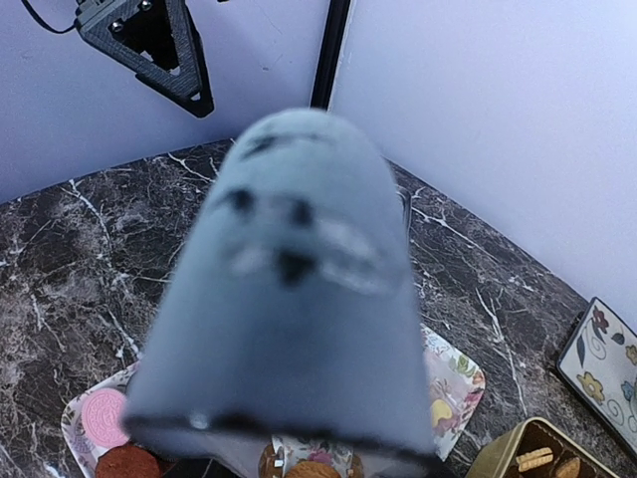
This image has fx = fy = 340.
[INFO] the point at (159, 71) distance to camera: 6.6 in.
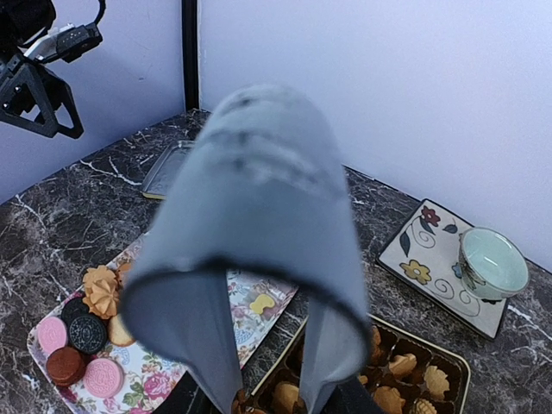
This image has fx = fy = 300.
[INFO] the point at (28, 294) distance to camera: 11.7 in.
